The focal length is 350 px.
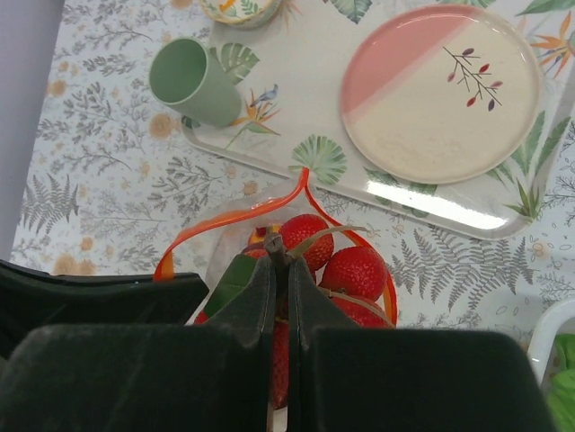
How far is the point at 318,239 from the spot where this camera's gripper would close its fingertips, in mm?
65

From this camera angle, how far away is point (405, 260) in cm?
40.0

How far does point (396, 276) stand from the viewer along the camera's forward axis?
1.316 ft

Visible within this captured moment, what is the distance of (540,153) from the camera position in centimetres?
36.8

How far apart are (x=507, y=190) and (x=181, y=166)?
407 mm

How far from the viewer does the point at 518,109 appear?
1.215 ft

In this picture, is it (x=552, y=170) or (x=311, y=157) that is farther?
(x=311, y=157)

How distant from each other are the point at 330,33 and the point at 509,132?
24.5 centimetres

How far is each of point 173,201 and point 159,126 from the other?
0.12 metres

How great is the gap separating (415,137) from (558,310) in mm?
216

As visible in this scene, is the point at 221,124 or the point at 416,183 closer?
the point at 416,183

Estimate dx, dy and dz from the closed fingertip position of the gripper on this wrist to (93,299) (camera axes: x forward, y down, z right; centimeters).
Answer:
(0.9, 1.7, -8.6)

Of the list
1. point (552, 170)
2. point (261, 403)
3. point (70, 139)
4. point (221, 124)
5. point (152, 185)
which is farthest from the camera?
point (70, 139)

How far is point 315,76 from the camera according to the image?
0.45 metres

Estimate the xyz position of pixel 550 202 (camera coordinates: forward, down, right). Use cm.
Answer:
(36.6, -1.8, 27.6)

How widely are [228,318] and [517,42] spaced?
0.45 m

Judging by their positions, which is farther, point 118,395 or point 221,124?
point 221,124

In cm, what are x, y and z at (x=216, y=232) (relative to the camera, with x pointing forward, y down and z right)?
(47.0, 1.7, -9.4)

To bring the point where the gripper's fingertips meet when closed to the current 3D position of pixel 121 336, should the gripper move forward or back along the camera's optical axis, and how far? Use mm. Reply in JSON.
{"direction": "back", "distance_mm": 116}

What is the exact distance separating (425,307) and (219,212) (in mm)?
278

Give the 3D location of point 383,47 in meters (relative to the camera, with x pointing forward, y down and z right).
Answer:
(0.416, -0.205, 0.113)

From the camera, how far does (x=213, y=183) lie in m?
0.48

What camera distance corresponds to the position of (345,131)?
42.7cm

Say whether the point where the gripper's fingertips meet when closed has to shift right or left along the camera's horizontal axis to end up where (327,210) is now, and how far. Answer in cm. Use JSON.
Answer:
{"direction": "right", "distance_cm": 5.0}

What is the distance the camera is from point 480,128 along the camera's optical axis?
0.38 metres

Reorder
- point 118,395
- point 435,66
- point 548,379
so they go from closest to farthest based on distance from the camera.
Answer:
point 118,395
point 548,379
point 435,66

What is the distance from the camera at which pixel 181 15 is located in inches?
20.75
